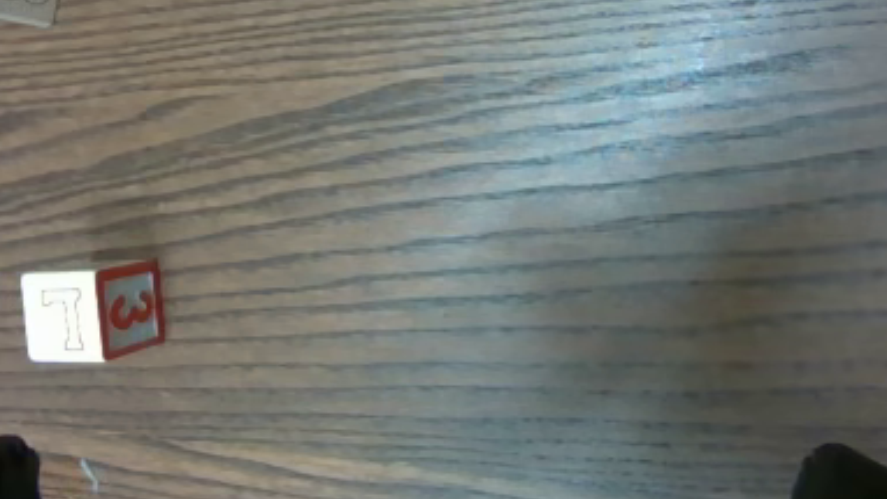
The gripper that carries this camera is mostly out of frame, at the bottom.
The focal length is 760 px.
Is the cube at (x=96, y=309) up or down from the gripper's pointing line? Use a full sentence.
In the end effector's frame, the vertical direction toward the cube at (x=96, y=309) is down.
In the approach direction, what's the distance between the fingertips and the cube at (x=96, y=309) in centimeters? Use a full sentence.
For the fingertips to be even with the cube at (x=96, y=309), the arm must advance 12.7cm.
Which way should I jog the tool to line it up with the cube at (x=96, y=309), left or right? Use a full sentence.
To line up with the cube at (x=96, y=309), the gripper must shift left.
